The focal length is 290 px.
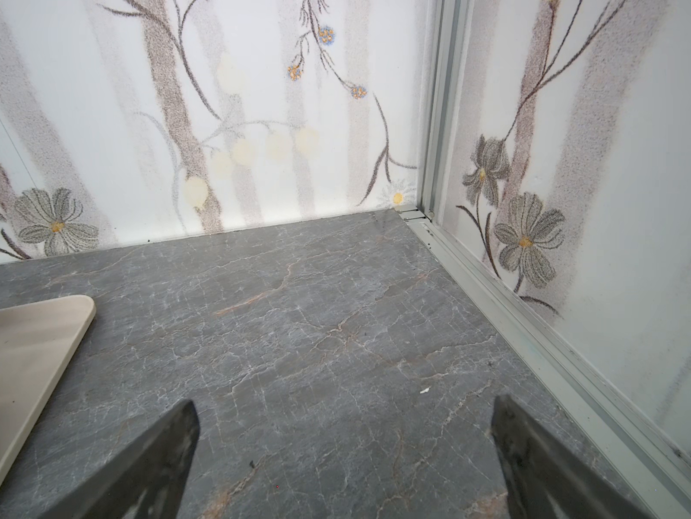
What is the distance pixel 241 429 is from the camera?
0.217 meters

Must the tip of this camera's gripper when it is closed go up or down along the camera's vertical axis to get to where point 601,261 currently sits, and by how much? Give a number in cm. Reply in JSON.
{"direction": "up", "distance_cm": 4.6}

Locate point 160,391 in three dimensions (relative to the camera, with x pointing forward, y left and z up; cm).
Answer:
(24.3, 15.3, -10.1)

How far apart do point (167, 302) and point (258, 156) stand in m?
0.247

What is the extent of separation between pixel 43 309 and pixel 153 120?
25.8 cm

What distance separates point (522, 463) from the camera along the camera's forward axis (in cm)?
8.2

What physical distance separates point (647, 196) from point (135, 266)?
0.543 m

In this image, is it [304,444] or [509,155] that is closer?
[304,444]

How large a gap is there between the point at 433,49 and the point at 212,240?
421 mm

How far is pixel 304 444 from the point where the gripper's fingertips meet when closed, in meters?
0.137

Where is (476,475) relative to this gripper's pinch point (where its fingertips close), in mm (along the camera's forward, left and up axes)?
(95, -84, -81)

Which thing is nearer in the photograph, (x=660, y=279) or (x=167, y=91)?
(x=660, y=279)

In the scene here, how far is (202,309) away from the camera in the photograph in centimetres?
31.9

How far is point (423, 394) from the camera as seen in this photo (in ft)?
0.771

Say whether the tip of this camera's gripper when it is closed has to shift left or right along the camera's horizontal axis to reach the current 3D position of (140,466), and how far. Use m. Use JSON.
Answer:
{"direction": "left", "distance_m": 0.048}

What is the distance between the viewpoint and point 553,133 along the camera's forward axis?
0.980 feet

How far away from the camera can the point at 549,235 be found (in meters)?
0.324

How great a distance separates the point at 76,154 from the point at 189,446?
49.1 centimetres

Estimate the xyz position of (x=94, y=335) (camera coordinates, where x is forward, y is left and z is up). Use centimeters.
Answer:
(29.2, 25.0, -7.0)

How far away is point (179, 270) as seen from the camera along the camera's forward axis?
1.238ft

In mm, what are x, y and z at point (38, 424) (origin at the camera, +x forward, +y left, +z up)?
(224, 233, -116)

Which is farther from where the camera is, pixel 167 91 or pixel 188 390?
pixel 167 91

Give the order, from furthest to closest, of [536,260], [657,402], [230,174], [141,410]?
[230,174] → [536,260] → [657,402] → [141,410]

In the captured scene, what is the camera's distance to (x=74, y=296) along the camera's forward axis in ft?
1.036

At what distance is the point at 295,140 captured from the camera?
462 mm

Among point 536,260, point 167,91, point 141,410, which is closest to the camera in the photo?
point 141,410

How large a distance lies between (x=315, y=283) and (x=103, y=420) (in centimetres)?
21.2
